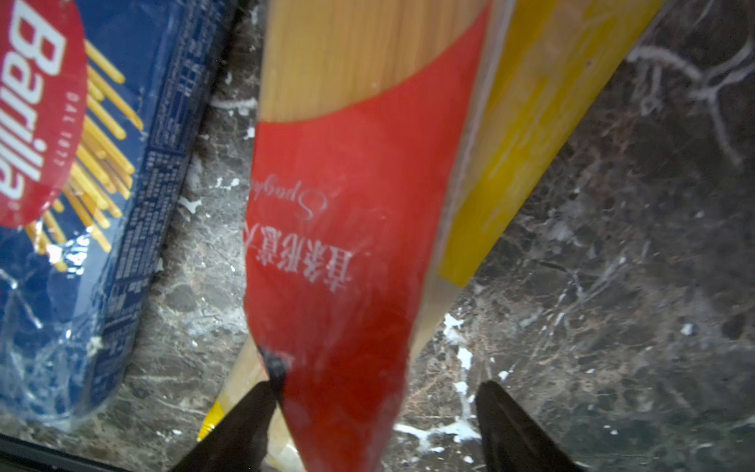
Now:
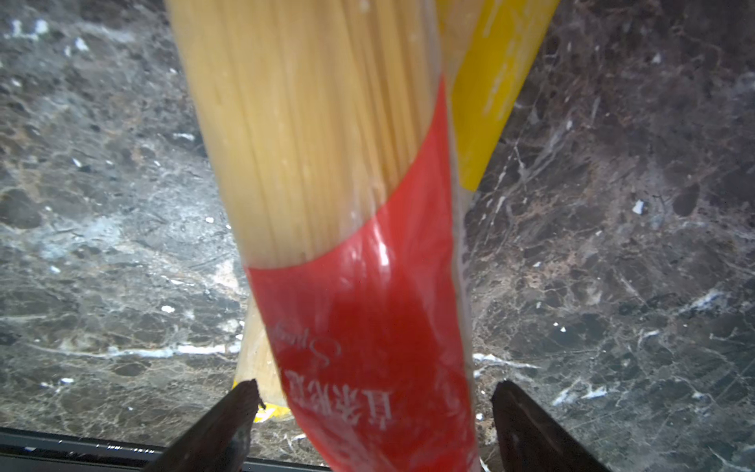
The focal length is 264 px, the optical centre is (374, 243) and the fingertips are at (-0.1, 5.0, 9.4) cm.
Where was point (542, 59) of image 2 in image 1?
[600, 212]
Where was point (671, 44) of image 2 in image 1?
[711, 204]
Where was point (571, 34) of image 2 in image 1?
[625, 195]
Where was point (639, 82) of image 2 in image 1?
[684, 231]
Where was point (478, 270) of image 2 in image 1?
[536, 372]
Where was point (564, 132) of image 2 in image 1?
[618, 265]
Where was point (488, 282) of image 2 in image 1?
[545, 383]
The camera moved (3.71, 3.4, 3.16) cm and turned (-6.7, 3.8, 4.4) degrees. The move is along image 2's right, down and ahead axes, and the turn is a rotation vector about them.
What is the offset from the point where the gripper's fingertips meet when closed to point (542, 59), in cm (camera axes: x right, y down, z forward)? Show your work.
In image 1: (600, 212)
Lens distortion: small, but non-square pixels can throw off triangulation
Estimated depth ≈ 11.6 cm
Right of the camera ≈ 7.4 cm
Down from the camera ≈ -7.6 cm
Offset = (right, down, depth) - fingertips = (7.4, -7.6, 11.6) - (-0.1, 5.0, 9.4) = (7.5, -12.6, 2.2) cm
Between the fingers? no
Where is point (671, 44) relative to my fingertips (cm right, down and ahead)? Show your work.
In image 1: (711, 204)
Lens distortion: small, but non-square pixels can throw off triangulation
Estimated depth ≈ 12.0 cm
Right of the camera ≈ 13.4 cm
Down from the camera ≈ -8.5 cm
Offset = (right, down, depth) - fingertips = (13.4, -8.5, 12.0) - (-0.1, 5.0, 9.4) = (13.5, -13.5, 2.6) cm
Between the fingers? no
